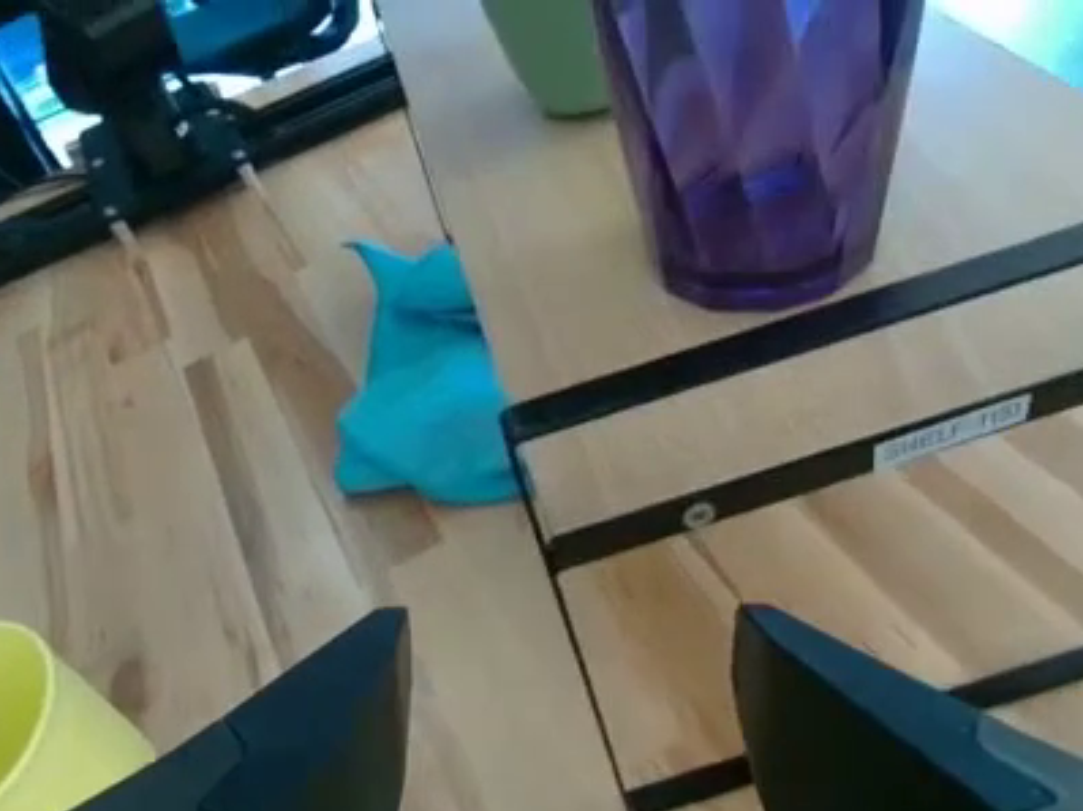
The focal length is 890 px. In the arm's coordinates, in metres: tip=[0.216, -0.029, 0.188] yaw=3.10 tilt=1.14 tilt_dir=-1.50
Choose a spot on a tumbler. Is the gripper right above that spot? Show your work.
Tumbler: pixel (755, 123)
Going straight down, the gripper lands: below the picture
Gap right in the picture ≈ 0.046 m
Gap up in the picture ≈ 0.128 m
Picture right, in the arm's axes = (cos(yaw), sin(yaw)) = (cos(3.10), sin(3.10)) = (-0.999, 0.042)
Picture up, in the arm's axes = (-sin(yaw), cos(yaw)) = (-0.042, -0.999)
Move = gap right × picture right + gap up × picture up = 0.046 × (-0.999, 0.042) + 0.128 × (-0.042, -0.999) = (-0.051, -0.126) m
New position = tip + move = (0.216, -0.029) + (-0.051, -0.126) = (0.165, -0.155) m
Length of the move = √((-0.051)² + (-0.126)²) = 0.136 m
Lined up (within 0.02 m)? 0.136 ≥ 0.02, so no
